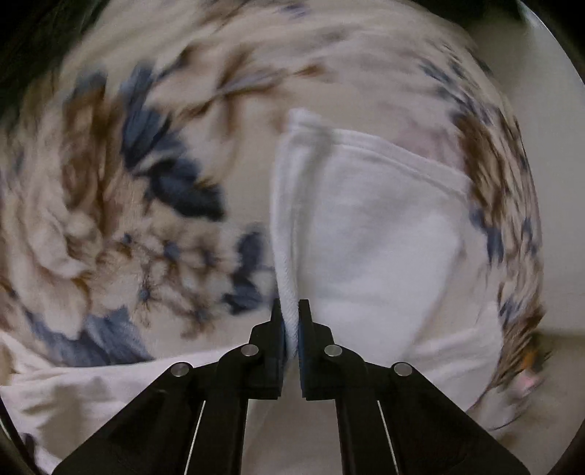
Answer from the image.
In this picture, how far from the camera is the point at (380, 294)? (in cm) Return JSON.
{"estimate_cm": 15.6}
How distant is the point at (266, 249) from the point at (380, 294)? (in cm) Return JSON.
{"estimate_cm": 9.0}
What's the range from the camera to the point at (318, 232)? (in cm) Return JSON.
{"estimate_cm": 15.0}
